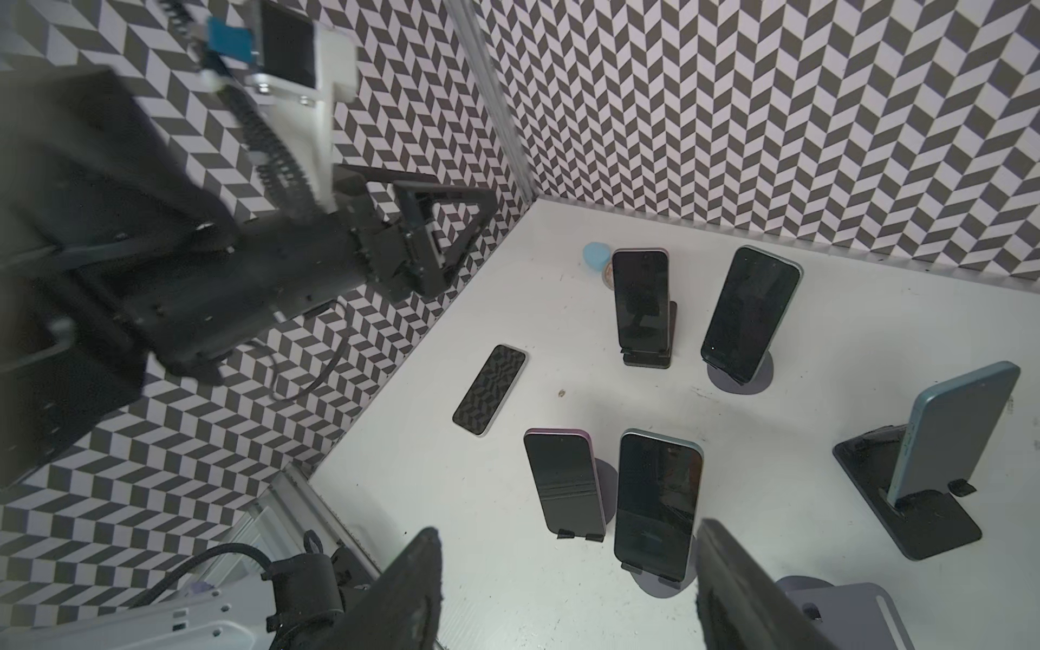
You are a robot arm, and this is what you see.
Q1. gripper aperture needed for the pale-edged phone @ 658,461, in meters? No need to be exact. Reply in plain English.
A1. 0.07 metres, roughly.

Q2. Could you figure out which of the pale-edged phone @ 658,461 and the purple-edged phone @ 561,456 is farther away? Reply in plain English.
A2. The purple-edged phone is more distant.

